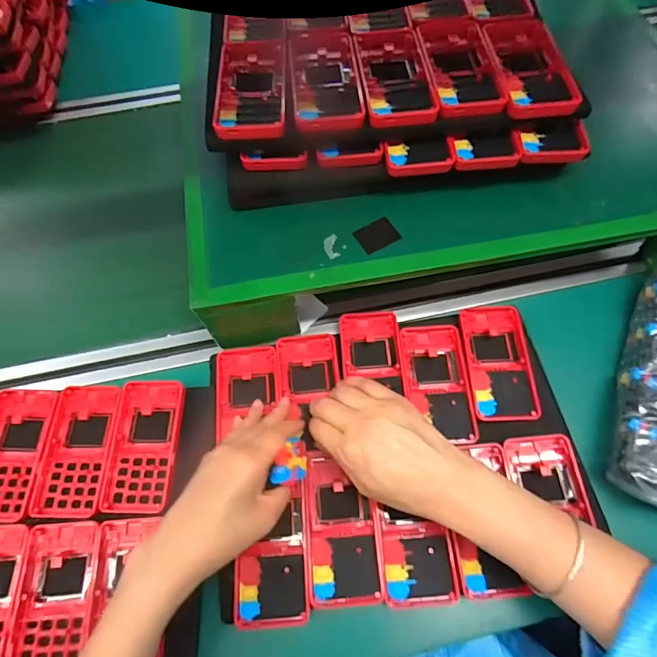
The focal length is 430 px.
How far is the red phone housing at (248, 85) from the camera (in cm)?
40.2
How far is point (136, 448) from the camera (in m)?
0.403
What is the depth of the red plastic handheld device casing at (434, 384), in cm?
43.2
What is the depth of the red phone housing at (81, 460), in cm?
41.3
